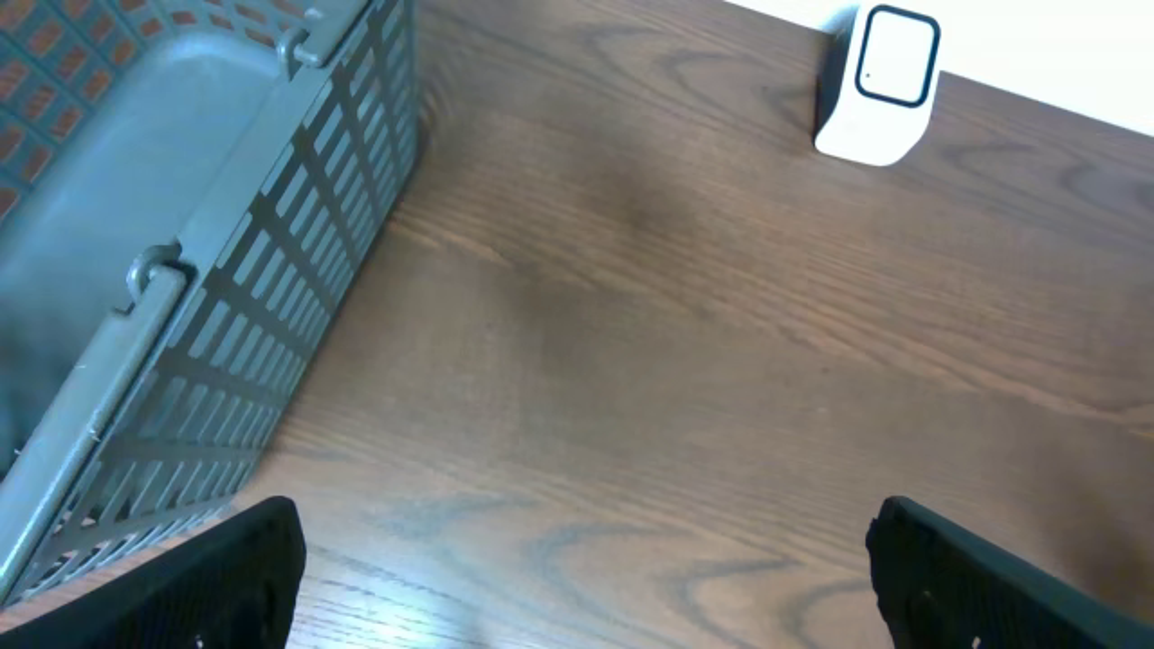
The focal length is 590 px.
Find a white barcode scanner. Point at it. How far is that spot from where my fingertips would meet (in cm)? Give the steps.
Where the fingertips would meet: at (574, 531), depth ≈ 9.5 cm
White barcode scanner: at (879, 71), depth ≈ 52.8 cm
Forward = object depth − fingertip depth = 52.8 − 9.5 = 43.3 cm
Right of the fingertips ≈ 27.2 cm
Down from the fingertips ≈ -26.4 cm
Distance = √(forward² + right² + down²) = √(43.3² + 27.2² + (-26.4)²) = 57.5 cm
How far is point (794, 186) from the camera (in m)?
0.57
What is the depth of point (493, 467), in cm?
46.4
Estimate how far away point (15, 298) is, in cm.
43.8
